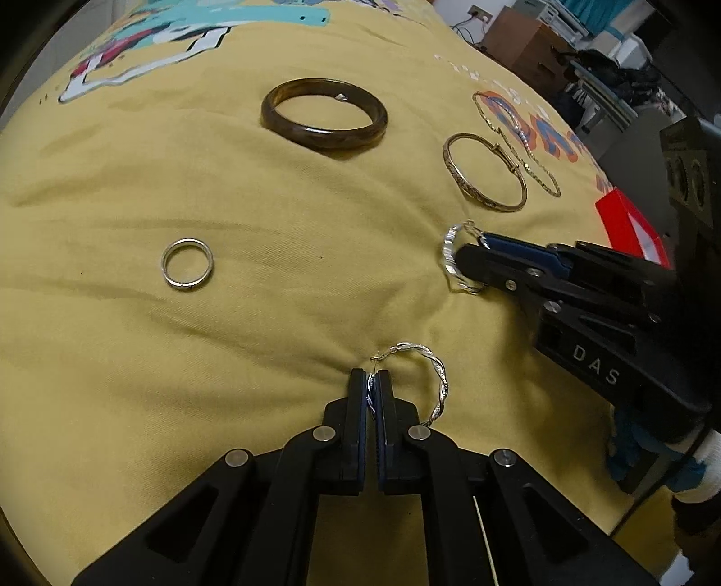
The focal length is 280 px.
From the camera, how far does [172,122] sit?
100 millimetres

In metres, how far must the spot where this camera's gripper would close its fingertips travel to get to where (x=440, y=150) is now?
0.143

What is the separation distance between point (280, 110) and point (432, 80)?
0.181 m

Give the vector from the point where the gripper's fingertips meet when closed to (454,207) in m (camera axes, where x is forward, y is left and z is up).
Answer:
(0.003, -0.046, 0.087)

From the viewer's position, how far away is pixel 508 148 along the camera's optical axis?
18.8cm

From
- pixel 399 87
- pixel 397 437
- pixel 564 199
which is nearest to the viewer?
pixel 397 437

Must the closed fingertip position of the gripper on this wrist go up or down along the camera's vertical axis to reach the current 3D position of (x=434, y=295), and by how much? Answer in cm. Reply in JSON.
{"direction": "up", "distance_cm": 4.0}

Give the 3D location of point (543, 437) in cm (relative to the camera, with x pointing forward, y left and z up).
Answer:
(10.6, -8.8, -6.5)

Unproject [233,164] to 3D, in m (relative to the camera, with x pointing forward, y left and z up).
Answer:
(0.103, 0.060, 0.064)

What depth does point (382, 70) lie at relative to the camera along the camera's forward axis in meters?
0.179

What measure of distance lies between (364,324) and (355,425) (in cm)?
3.7

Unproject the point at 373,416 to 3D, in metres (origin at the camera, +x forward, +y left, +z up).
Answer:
(0.091, -0.003, -0.038)

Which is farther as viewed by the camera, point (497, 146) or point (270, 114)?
point (497, 146)

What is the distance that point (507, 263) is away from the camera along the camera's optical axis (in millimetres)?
119

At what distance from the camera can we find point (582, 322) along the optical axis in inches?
2.97

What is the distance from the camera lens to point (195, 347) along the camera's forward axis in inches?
3.08

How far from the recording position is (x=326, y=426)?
0.243 ft

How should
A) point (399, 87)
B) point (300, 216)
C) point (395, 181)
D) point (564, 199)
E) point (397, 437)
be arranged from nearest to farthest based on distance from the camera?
point (397, 437), point (300, 216), point (395, 181), point (399, 87), point (564, 199)

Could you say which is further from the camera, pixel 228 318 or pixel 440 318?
pixel 440 318

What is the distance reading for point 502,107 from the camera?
0.245 meters

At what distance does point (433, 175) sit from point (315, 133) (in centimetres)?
6.7

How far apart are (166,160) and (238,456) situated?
5.09 inches

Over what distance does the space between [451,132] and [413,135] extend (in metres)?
0.040

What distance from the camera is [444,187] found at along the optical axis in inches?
5.38

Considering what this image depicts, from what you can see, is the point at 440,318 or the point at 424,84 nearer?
the point at 440,318

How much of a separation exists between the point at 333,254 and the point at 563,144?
0.399 metres

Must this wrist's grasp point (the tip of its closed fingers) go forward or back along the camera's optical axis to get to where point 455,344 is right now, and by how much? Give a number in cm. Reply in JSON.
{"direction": "back", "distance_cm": 2.0}
